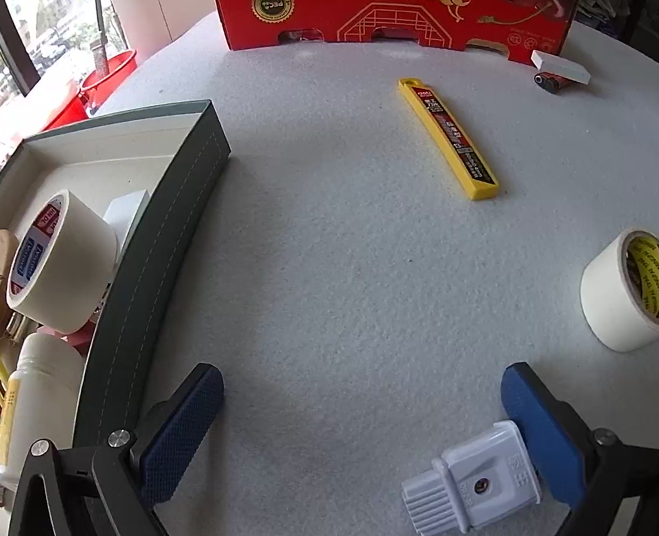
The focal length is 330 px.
Quick one: depth of the red cardboard carton near 396,1? Reply in plain English.
=> Maybe 18.4 centimeters.
Now find how far the red bucket near 111,72 is from the white tape roll near 633,289. Reply in plain English.
=> Roughly 152.8 centimeters.
Looking at this photo, what's the depth of the white tape roll near 633,289? Reply in plain English.
=> Roughly 8.2 centimeters from the viewpoint.
Of the grey open box near 164,250 and the yellow blade case near 449,139, which sits deeper in the scene? Reply in plain English.
=> My answer is the yellow blade case.
How much distance separates the camera from the white plastic plug near 471,481? Reply in plain English.
=> It's 7.9 centimeters away.
Depth-wise, which is further back, the red bucket near 111,72 or the red lighter near 550,81? Reply in plain English.
=> Farther: the red bucket
what's the real distance the red cardboard carton near 396,1 to the yellow blade case near 449,139
Reply in plain English.
=> Close to 14.1 centimeters.
